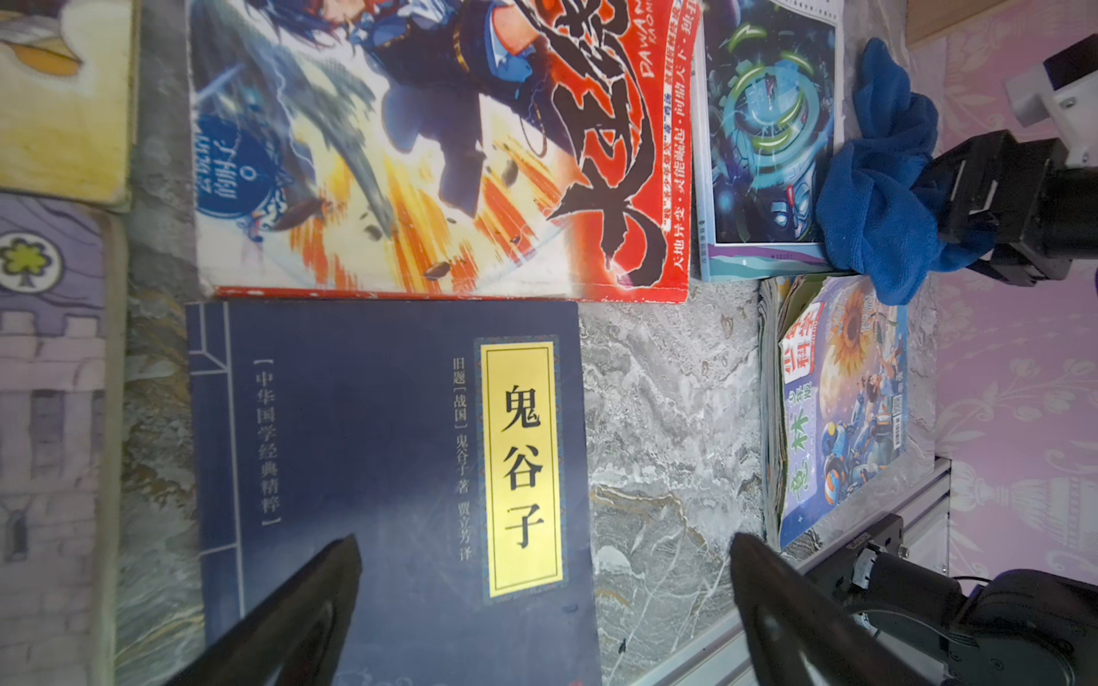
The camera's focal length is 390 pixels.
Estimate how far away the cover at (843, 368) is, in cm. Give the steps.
Real size ≈ 18.1 cm
Opposite edges: (843, 500), (844, 278)
Size in pixels = √((844 − 843)² + (500 − 278)²) = 222 px
Distance = focal length × real size / size in pixels = 390 × 18.1 / 222 = 31.8 cm
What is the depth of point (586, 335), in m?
0.195
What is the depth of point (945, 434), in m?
0.543
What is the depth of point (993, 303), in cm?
50.1
